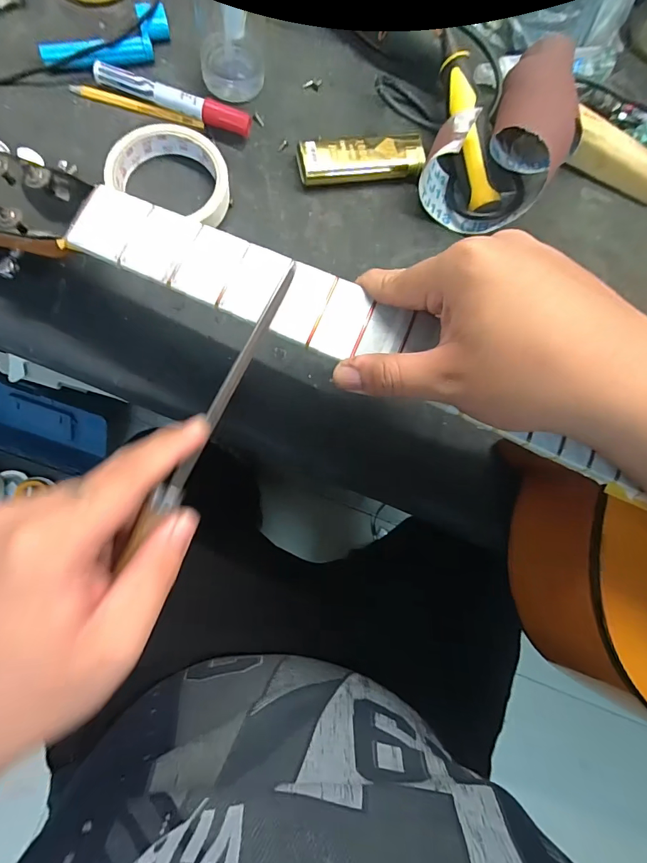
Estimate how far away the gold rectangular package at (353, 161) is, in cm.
34.0
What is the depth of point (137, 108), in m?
0.329
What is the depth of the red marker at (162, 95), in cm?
32.7
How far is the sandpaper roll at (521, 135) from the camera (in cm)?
32.2
